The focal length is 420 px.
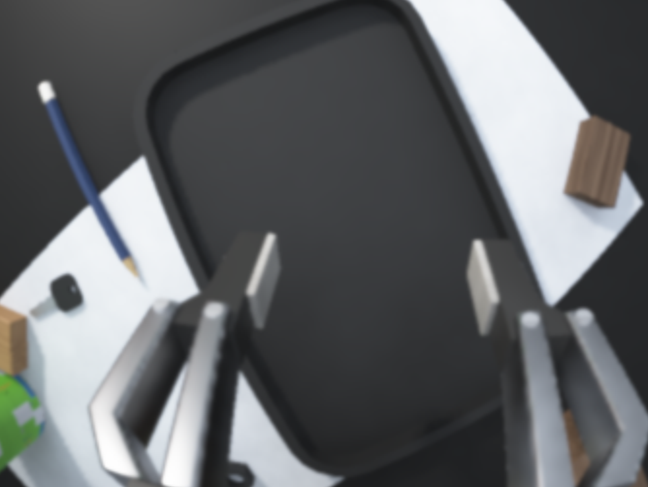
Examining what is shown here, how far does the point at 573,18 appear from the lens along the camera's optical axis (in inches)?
8.30

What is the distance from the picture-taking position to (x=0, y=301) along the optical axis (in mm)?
219

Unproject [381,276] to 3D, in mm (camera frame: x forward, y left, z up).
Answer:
(219, -30, -18)

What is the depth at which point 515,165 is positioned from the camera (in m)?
0.218

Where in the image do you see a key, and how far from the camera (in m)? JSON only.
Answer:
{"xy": [61, 295], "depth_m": 0.216}

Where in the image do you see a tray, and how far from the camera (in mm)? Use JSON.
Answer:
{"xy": [348, 214], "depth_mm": 215}

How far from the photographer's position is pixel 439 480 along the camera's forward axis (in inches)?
9.26

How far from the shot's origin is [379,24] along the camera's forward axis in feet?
0.677

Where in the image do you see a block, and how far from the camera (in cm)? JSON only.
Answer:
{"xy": [596, 163], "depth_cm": 20.2}

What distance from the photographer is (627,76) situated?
0.705ft

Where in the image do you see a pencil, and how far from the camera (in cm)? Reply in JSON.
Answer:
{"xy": [86, 181], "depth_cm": 20.6}

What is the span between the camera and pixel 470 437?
0.764 feet

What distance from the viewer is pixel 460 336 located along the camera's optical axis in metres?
0.223

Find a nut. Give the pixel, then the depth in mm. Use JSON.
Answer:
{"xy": [239, 486], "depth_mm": 226}

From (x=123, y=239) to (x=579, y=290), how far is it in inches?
10.65

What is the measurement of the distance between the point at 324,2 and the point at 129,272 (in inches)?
7.09

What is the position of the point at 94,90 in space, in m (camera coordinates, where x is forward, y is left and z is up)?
(0.209, 0.138, 0.082)
